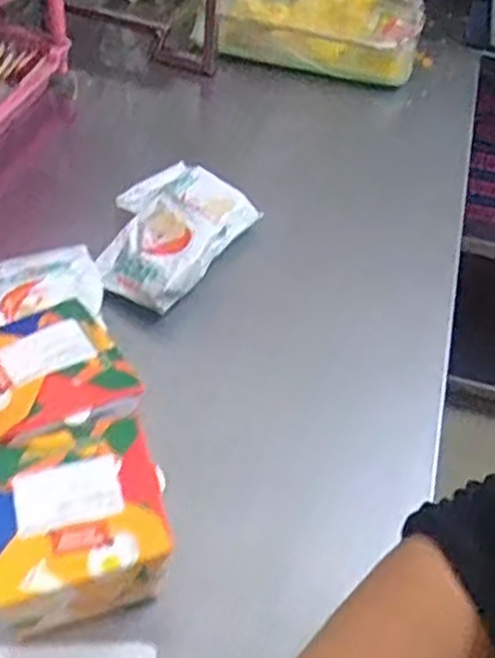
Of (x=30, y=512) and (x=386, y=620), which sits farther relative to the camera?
(x=30, y=512)

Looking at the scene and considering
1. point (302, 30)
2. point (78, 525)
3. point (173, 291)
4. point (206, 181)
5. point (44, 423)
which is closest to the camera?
point (78, 525)

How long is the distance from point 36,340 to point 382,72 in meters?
0.65

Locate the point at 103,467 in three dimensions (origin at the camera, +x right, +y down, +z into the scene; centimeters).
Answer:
(-8.7, 8.3, 48.0)

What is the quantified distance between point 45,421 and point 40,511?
0.07m

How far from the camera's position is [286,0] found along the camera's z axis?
40.55 inches

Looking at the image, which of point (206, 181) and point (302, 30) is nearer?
point (206, 181)

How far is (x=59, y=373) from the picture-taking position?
1.743 ft

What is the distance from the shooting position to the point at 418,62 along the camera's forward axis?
1.04m

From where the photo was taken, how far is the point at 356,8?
1.01 metres

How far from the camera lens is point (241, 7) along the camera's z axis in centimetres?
99.8

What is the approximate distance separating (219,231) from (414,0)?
0.53 meters

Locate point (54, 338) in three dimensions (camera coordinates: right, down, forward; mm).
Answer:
(-134, 6, 543)

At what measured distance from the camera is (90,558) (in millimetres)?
446

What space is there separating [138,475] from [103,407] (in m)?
0.06

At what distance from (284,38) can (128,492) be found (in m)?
0.68

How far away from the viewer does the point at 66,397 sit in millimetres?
519

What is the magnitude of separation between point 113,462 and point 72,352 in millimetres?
94

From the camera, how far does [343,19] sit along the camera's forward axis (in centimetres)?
99.8

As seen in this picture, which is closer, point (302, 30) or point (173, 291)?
point (173, 291)

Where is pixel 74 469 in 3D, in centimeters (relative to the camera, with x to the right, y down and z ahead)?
(-10.4, 8.4, 48.0)

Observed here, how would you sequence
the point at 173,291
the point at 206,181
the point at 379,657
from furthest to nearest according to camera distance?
the point at 206,181, the point at 173,291, the point at 379,657

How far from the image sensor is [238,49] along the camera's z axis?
98.4 cm
